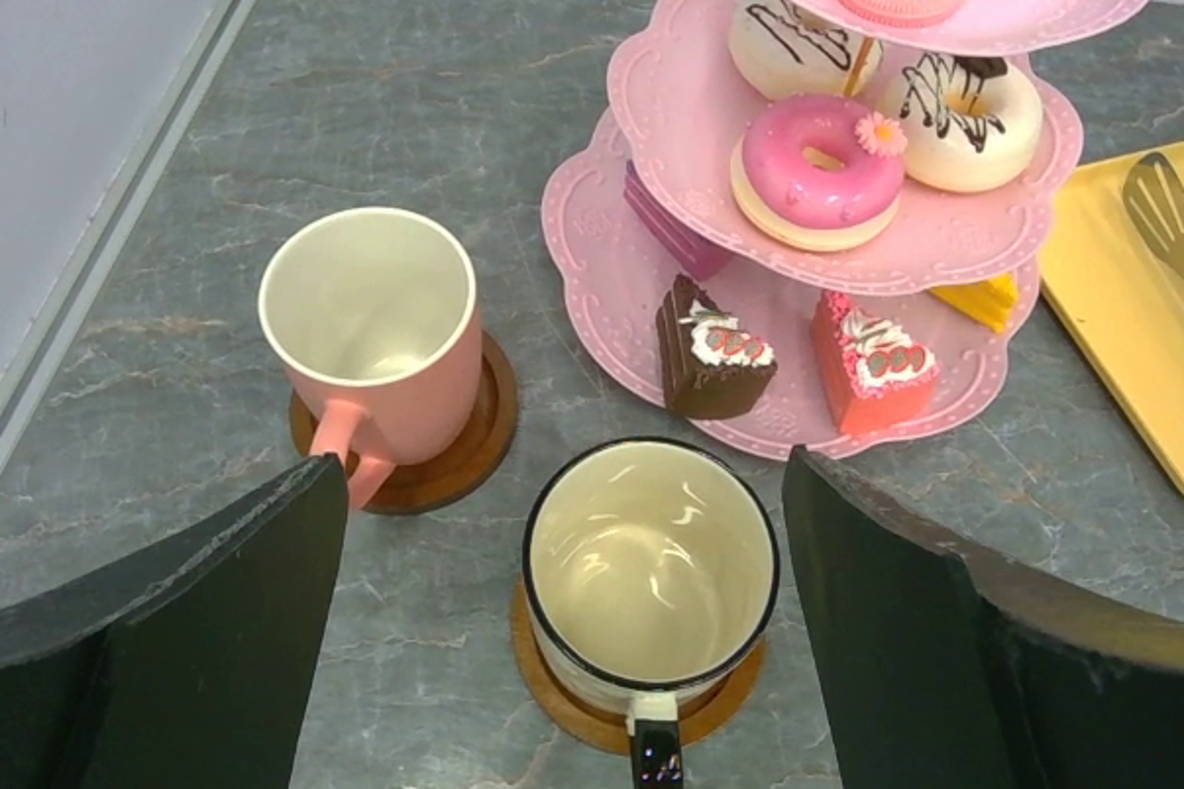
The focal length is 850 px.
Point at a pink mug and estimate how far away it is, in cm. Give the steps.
Pixel: (368, 283)
Edge pixels: (335, 215), (429, 458)
Span in pixels = √((429 - 335)² + (458 - 215)²) = 261 px
Actual span ≈ 11.1 cm
Distance from the camera = focal length × actual span / span in pixels = 850 × 11.1 / 261 = 36.1 cm
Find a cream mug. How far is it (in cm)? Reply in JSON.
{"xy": [650, 558], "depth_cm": 37.4}
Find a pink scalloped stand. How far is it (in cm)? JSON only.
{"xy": [615, 267], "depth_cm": 46.0}
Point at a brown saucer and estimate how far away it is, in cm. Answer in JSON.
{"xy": [593, 725], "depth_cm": 34.2}
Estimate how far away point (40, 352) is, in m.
0.48
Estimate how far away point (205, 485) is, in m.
0.40
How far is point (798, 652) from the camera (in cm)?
36.8
